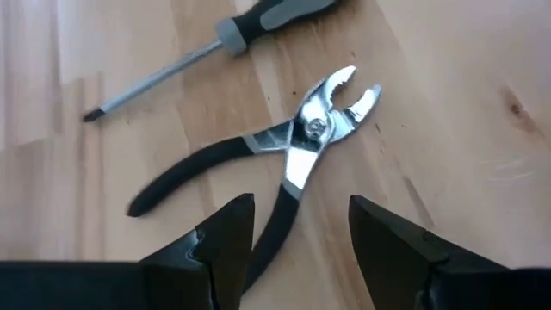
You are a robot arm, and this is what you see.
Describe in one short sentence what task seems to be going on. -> The gripper seems to be reaching to pick up a hand tool.
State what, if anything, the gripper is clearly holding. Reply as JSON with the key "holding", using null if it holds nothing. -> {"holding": null}
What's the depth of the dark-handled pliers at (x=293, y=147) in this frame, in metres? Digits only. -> 0.150
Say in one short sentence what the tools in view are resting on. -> The tools are lying on a wooden surface.
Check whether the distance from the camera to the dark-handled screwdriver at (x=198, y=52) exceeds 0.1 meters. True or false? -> true
